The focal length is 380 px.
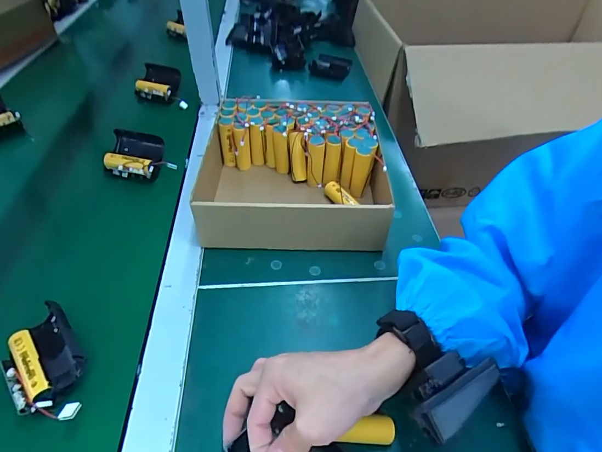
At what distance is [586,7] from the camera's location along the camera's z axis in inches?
39.06

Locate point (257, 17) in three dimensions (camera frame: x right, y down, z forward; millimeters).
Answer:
(-111, -530, 957)

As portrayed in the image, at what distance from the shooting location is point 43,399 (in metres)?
0.317

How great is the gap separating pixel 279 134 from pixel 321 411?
1.196ft

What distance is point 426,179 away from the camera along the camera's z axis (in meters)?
0.884

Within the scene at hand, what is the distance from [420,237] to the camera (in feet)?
1.574

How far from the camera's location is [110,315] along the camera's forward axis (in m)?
1.067

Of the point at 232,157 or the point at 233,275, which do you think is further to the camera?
the point at 232,157

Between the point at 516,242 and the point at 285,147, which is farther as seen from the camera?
the point at 285,147

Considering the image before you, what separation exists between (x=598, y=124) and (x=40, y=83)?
125.1cm

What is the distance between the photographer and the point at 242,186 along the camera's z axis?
0.537 metres

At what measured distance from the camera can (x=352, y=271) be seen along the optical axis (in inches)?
17.40

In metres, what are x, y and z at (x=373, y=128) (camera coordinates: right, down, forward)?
(0.101, -0.136, 0.525)

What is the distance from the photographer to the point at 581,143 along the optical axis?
29.7 centimetres

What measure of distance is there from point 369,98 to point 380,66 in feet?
0.600

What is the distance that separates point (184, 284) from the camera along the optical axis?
422mm

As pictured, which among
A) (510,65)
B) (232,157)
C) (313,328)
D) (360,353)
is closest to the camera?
(360,353)

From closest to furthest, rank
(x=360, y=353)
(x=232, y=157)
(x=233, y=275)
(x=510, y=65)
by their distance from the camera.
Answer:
1. (x=360, y=353)
2. (x=233, y=275)
3. (x=232, y=157)
4. (x=510, y=65)

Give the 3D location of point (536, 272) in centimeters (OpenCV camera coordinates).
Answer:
(19.5, 3.9, 31.1)

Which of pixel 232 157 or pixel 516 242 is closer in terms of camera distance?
pixel 516 242

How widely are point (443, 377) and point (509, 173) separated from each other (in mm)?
207

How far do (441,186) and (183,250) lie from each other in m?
0.673

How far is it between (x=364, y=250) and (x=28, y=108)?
3.422 feet
